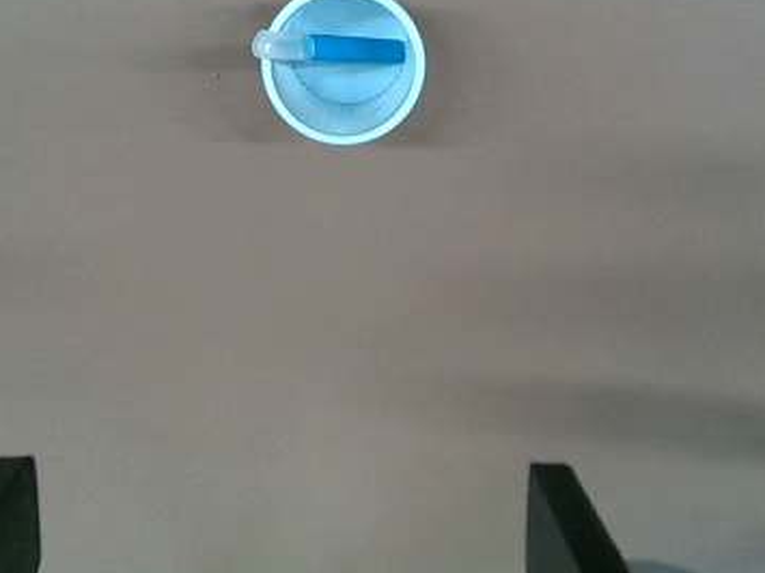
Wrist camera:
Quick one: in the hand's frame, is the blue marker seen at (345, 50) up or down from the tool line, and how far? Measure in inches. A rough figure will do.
4in up.

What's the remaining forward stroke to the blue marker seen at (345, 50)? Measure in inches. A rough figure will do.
Approx. 14in.

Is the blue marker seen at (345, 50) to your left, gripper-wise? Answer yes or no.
no

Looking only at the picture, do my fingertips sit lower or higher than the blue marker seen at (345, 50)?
Lower.

